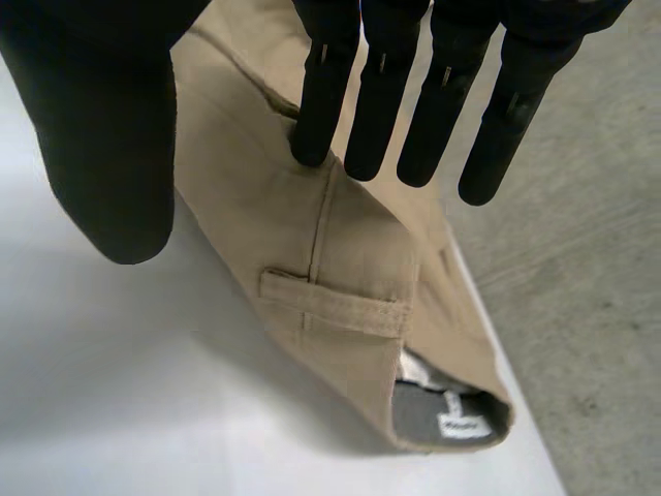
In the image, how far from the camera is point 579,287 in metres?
0.571

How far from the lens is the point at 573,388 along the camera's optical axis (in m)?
0.547

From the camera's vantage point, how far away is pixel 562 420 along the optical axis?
54.6 cm

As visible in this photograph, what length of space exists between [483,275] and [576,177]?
0.657 feet

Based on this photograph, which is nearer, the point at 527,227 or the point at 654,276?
the point at 654,276

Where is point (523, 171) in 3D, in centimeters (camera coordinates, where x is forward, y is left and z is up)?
(65.7, -31.8, 11.9)

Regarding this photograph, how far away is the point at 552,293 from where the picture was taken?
23.23 inches

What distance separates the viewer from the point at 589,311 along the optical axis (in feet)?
1.829

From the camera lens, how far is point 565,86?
0.646 metres

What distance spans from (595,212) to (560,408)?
0.921 ft

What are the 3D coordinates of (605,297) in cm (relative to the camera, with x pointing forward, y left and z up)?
(55.0, -38.1, -7.2)

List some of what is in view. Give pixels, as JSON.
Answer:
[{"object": "inner label", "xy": [452, 421]}]

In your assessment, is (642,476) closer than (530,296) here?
Yes

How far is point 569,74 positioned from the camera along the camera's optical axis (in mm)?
647

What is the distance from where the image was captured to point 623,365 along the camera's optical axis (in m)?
0.521

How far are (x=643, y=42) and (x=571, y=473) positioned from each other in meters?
0.618

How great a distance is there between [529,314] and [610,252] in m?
0.138

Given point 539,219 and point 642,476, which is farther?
point 539,219
